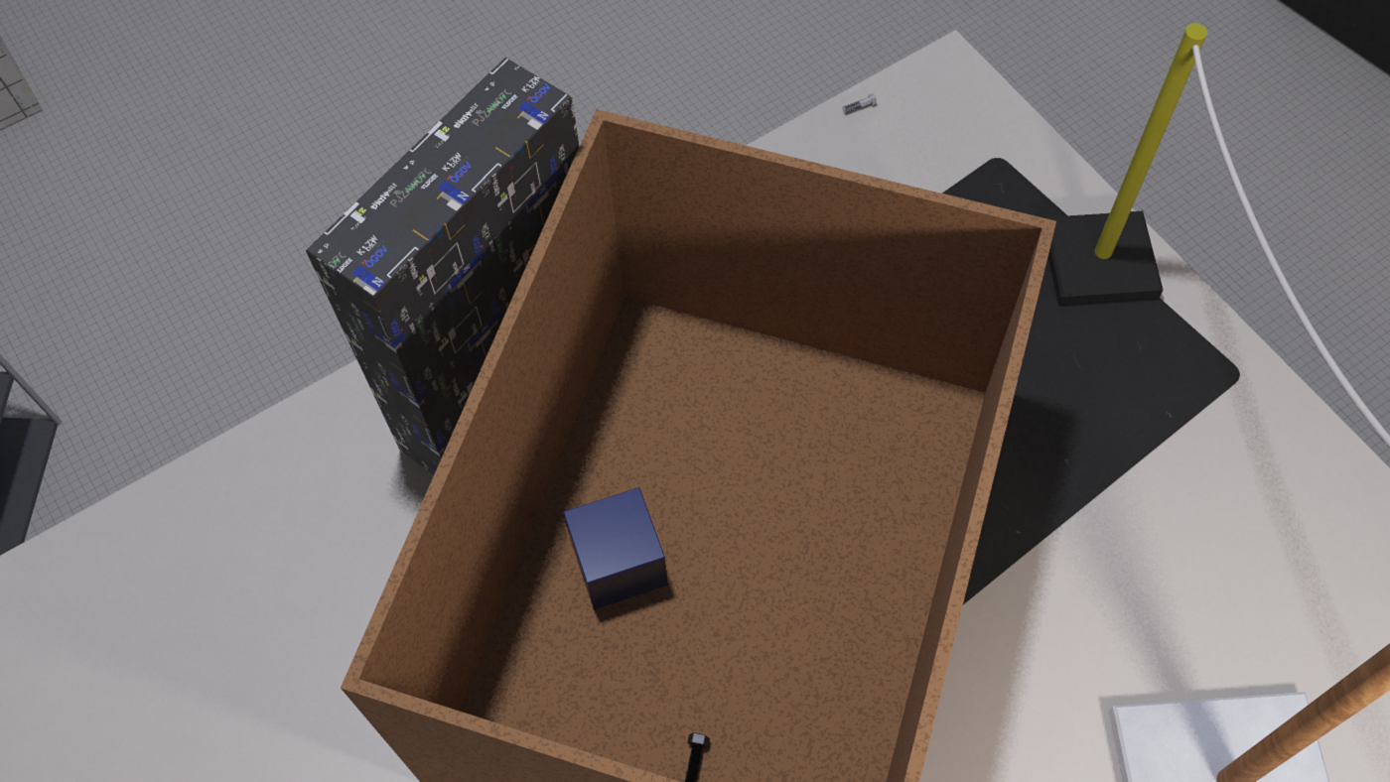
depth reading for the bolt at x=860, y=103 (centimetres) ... 119
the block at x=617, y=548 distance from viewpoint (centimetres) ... 95
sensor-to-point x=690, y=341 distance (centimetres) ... 109
